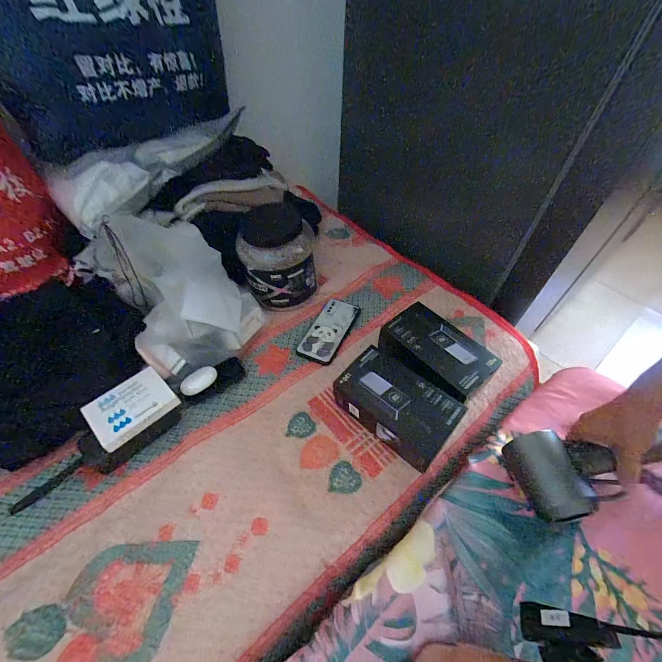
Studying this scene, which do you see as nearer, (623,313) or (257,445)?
(257,445)

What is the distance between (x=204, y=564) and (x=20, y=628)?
205mm

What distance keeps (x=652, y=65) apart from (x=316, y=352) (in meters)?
0.651

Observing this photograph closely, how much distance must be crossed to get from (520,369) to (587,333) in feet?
4.053

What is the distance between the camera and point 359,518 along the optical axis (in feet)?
1.456

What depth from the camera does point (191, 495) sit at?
0.452m

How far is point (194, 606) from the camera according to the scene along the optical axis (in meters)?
0.371

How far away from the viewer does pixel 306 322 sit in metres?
0.678

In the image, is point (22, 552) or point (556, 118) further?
point (556, 118)

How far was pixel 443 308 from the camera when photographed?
0.677 metres

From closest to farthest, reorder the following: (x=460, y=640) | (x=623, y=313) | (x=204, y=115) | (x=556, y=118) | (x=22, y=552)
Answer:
(x=460, y=640) → (x=22, y=552) → (x=556, y=118) → (x=204, y=115) → (x=623, y=313)

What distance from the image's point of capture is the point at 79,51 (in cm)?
47.2

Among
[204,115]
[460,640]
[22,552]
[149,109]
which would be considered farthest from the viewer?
[204,115]

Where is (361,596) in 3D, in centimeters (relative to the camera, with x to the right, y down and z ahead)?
(3.6, 31.2, 36.9)

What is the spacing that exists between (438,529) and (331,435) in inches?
7.73

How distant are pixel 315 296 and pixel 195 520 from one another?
47.6cm

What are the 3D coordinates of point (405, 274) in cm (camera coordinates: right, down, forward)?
(18.0, -13.7, 76.2)

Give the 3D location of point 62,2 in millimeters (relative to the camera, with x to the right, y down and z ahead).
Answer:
(-384, -469, 448)

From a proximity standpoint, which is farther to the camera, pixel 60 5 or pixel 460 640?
pixel 60 5

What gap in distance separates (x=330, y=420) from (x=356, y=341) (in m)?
0.175

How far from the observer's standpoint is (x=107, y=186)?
1.820 ft

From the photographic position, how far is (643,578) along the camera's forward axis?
0.380 metres

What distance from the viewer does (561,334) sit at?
1.514m
